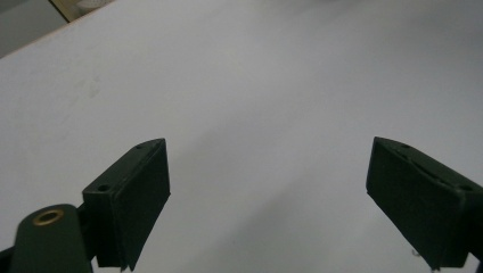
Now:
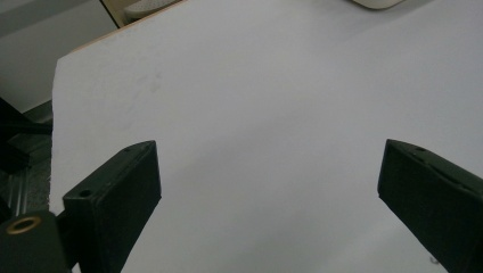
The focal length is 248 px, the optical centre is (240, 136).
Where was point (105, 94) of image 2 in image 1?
[39, 104]
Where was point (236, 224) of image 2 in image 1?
[176, 231]
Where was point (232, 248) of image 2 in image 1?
[172, 257]
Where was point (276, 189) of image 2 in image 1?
[216, 190]
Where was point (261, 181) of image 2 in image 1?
[201, 183]
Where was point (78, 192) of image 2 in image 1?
on the gripper
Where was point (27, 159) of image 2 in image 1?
out of view
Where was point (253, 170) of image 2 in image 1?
[193, 171]
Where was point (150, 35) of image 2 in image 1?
[89, 35]
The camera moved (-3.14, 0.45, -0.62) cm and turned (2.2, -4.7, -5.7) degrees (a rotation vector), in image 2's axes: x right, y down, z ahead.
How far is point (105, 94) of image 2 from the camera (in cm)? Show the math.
In image 1: (39, 104)
Lens distortion: small
With the camera's turn undone = (39, 104) rotated by (-2.2, 4.7, 5.7) degrees = (75, 98)
Disparity in x = 75 - 105 = -30 px
Pixels from centre = 75 - 240 = -165 px
Depth = (focal length * move right - pixels from centre * move ahead) / disparity = (248 * (-3.14) - (-165) * (-0.62)) / (-30) = (-778.72 - 102.3) / (-30) = -881.02 / (-30) = 29.4 cm
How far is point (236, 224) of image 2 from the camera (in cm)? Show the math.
In image 1: (176, 231)
Lens distortion: small
With the camera's turn undone = (176, 231) rotated by (-2.2, 4.7, 5.7) degrees = (187, 234)
Disparity in x = 187 - 236 = -49 px
Pixels from centre = 187 - 240 = -53 px
Depth = (focal length * move right - pixels from centre * move ahead) / disparity = (248 * (-3.14) - (-53) * (-0.62)) / (-49) = (-778.72 - 32.86) / (-49) = -811.58 / (-49) = 16.6 cm
